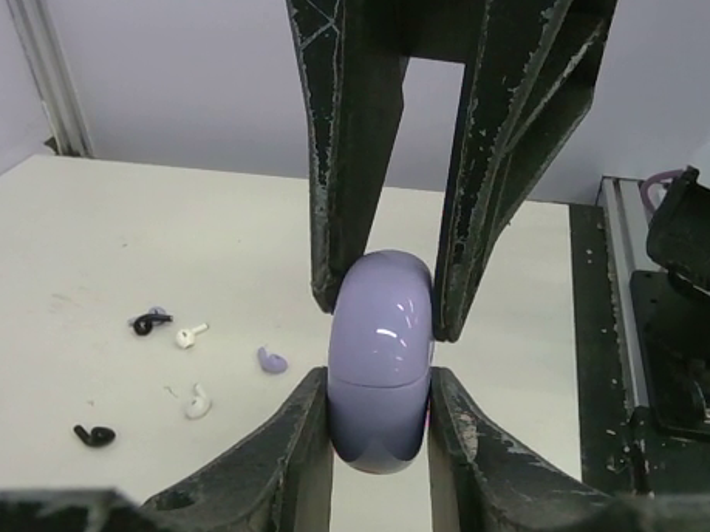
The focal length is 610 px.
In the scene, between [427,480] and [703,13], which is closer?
[427,480]

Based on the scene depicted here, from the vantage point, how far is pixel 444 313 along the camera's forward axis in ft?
0.413

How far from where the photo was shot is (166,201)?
0.720 m

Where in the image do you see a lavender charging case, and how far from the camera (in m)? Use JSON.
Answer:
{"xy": [381, 361], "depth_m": 0.114}

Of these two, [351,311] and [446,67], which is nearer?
[351,311]

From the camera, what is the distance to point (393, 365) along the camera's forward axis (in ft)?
0.374

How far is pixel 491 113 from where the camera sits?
0.111 m

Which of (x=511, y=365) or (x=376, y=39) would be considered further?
(x=511, y=365)

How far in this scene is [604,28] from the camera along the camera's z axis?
137 millimetres

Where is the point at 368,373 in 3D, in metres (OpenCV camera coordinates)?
(0.003, 0.020, 0.113)

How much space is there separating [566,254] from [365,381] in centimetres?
53.8

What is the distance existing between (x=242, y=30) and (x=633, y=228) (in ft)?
1.675

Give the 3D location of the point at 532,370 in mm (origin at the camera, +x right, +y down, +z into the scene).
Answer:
(142, 83, 471)

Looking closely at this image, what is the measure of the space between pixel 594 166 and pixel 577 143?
0.124 ft

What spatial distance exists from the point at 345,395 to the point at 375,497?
0.295 m

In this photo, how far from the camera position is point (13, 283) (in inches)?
23.37

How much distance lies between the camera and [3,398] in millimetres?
467

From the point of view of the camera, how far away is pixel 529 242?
2.047 feet
